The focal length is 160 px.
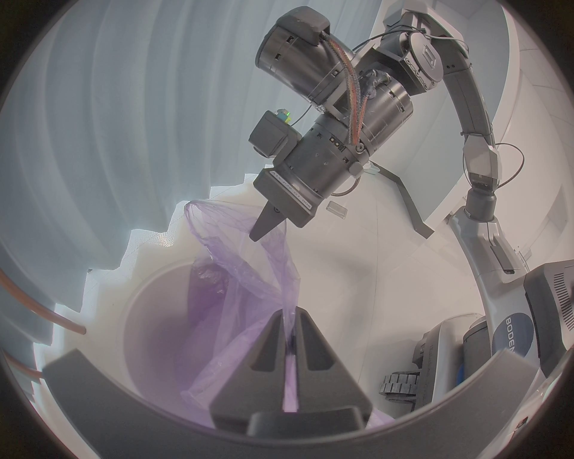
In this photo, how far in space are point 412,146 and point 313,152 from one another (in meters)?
2.102

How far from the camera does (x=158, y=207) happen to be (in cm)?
38.4

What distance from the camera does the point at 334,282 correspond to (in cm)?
55.2

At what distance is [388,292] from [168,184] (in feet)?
3.036

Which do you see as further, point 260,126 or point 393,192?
point 393,192

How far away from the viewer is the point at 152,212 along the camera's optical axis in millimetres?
382

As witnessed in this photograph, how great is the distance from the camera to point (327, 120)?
0.453 ft

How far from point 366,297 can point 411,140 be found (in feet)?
6.272

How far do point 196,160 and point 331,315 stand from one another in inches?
27.34

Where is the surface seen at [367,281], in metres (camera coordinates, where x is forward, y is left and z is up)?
(0.584, -0.340, -0.214)

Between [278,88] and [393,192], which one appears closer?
[278,88]

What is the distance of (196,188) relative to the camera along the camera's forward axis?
53.5cm

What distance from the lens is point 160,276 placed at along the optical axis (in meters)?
0.177

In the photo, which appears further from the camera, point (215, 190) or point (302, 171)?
point (215, 190)

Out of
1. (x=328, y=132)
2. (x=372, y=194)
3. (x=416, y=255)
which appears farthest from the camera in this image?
(x=372, y=194)

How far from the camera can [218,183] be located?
661 mm

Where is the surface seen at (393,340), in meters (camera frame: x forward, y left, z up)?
(0.421, -0.393, -0.406)

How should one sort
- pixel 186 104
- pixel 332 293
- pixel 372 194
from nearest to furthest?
1. pixel 186 104
2. pixel 332 293
3. pixel 372 194

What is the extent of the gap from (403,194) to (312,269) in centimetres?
148.9

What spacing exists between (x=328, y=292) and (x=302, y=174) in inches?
18.90

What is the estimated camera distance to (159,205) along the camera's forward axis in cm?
38.4

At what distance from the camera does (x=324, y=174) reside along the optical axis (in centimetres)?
15.4

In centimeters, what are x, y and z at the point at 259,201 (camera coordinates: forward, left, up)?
(76.7, 13.7, 14.2)
